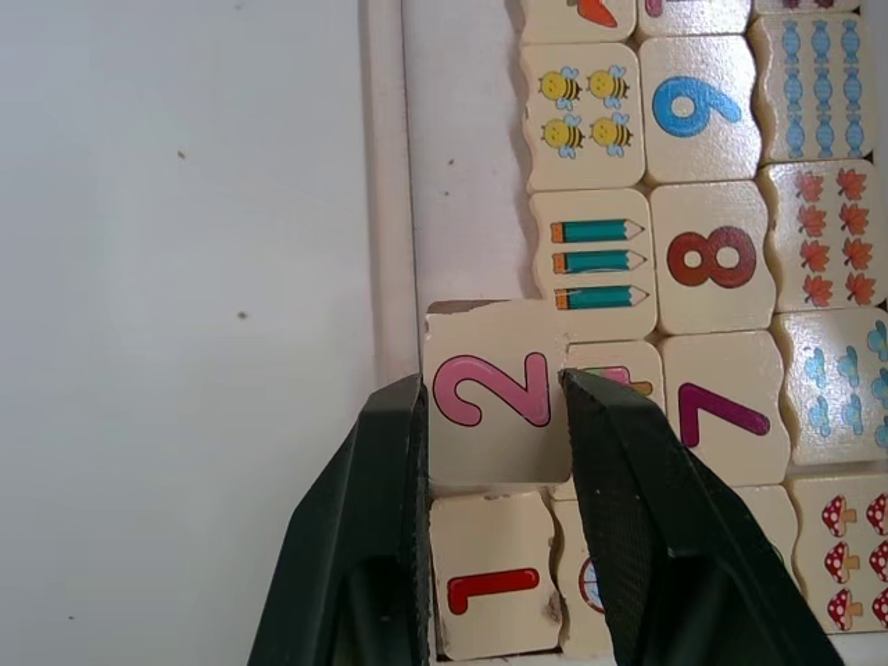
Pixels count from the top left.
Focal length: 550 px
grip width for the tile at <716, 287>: 25 millimeters
